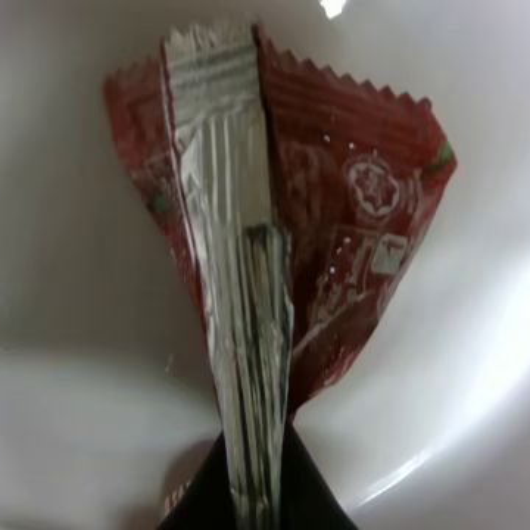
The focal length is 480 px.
Query: Distance of the plate near (2, 399) from the gripper fingertips? Reply in plain English.
Result: About 2.1 inches from the plate near (2, 399).
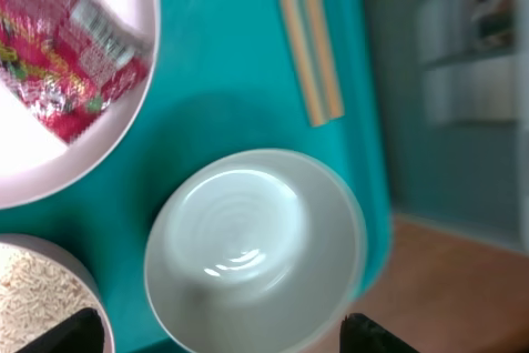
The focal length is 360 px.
Query: Distance of the pink dish near (14, 164) from the gripper fingertips? Reply in plain English.
Result: About 6.1 inches from the pink dish near (14, 164).
